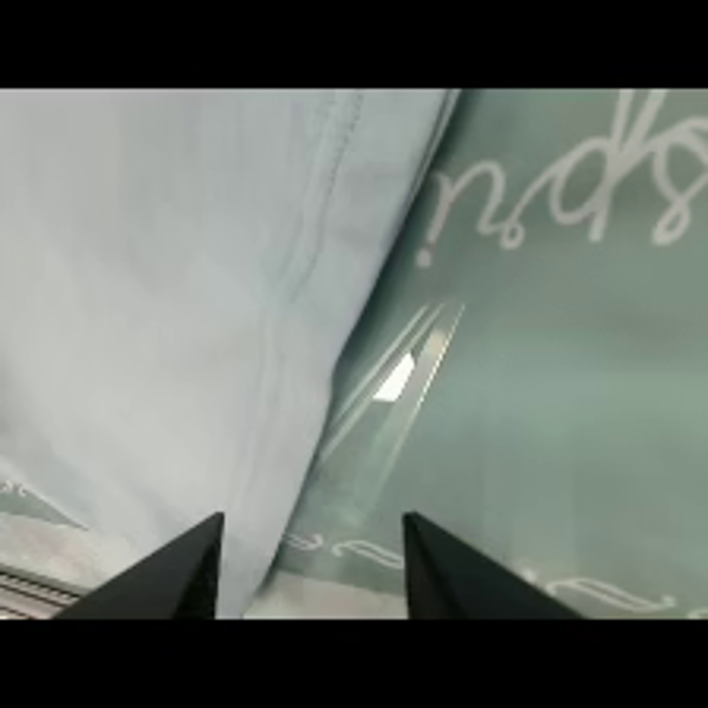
[INFO] camera-to-spot at pixel column 690, row 342 distance: 15.0 cm
[INFO] depth to the spot at pixel column 659, row 485: 17.6 cm
[INFO] Euclidean the spot at pixel column 333, row 295–the spot at pixel column 323, row 323: 1.1 cm
[INFO] the spot at pixel column 371, row 352 distance from viewpoint: 19.5 cm
[INFO] line length the spot at pixel column 371, row 352 to the spot at pixel column 690, row 342: 7.7 cm
[INFO] the spot at pixel column 377, row 409 depth estimate: 20.7 cm
[INFO] straight-line distance the spot at pixel column 248, row 137 to the spot at pixel column 377, row 409: 8.2 cm
